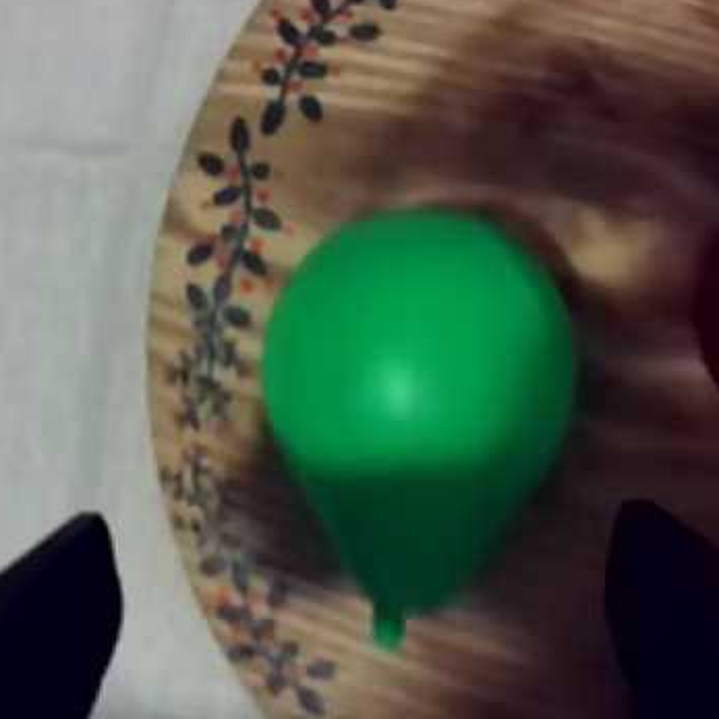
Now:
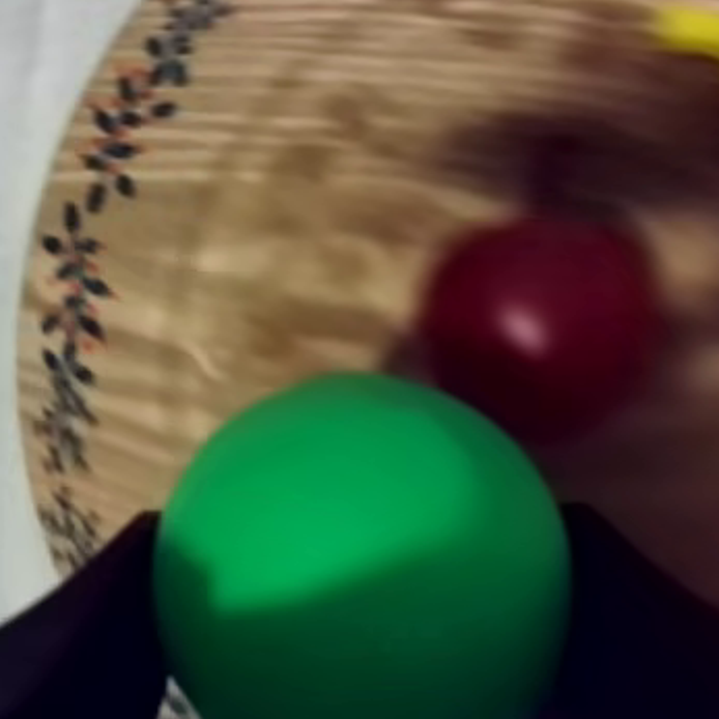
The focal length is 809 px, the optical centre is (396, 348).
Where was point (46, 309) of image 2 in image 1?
[196, 237]
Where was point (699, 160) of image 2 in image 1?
out of view
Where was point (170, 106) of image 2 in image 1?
[373, 29]
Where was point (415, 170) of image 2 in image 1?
[641, 140]
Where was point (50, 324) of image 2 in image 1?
[200, 254]
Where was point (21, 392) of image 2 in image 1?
[153, 331]
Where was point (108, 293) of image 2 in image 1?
[278, 226]
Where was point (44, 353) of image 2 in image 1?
[188, 287]
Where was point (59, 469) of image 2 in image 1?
[193, 424]
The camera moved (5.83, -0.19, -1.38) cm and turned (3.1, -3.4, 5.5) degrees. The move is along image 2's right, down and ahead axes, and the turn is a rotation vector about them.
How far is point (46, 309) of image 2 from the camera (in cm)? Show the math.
Same point in image 1: (196, 237)
Lens distortion: too large to triangulate
Estimated depth ≈ 21.4 cm
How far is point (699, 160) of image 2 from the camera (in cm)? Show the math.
Same point in image 1: out of view, so can't triangulate
Estimated depth ≈ 17.0 cm
